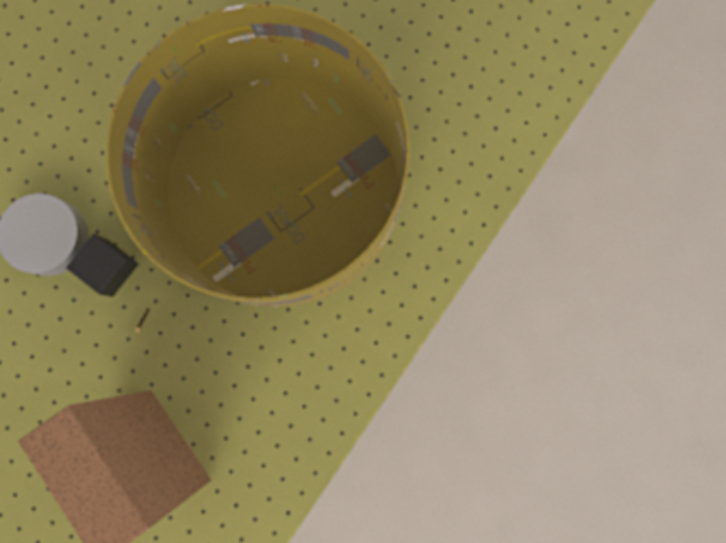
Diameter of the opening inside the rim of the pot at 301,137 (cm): 18 centimetres
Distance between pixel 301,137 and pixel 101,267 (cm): 17 centimetres
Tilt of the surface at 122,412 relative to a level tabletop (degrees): 90 deg
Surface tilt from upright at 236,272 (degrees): 90 deg
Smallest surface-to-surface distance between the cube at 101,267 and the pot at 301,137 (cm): 3 centimetres
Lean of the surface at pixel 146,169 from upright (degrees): 2 deg
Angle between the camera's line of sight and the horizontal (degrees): 84 deg
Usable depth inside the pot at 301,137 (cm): 12 centimetres
